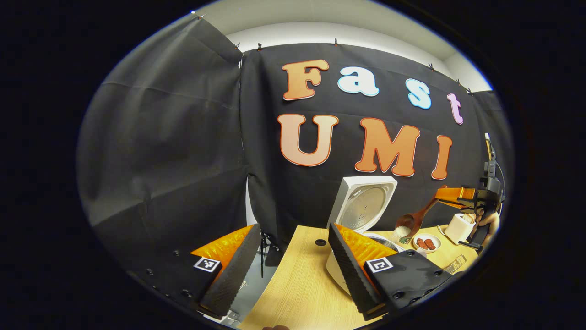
Input: How far from the camera would you say the spot at pixel (367, 212) is? Answer in millimetres. Just the number.
Output: 432
Input: Say the depth of the rice cooker near (366, 208). Answer in millimetres. Just the number.
Output: 420
Input: Quick check: how far is the spot at pixel (367, 212) from the rice cooker near (366, 208)? Answer in millimetres. Just the number.
Output: 30
